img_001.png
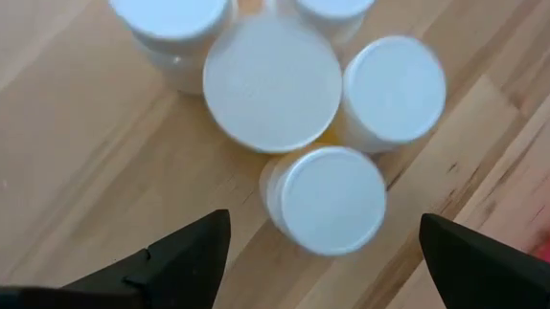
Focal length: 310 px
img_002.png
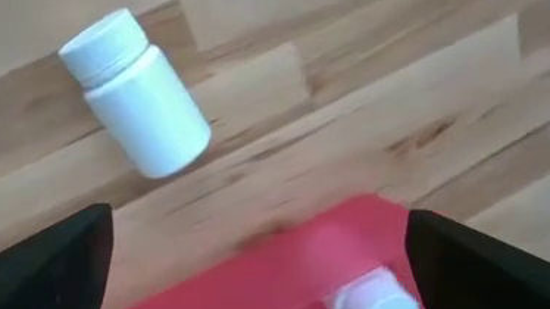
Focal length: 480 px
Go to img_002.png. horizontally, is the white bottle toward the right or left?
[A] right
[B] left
B
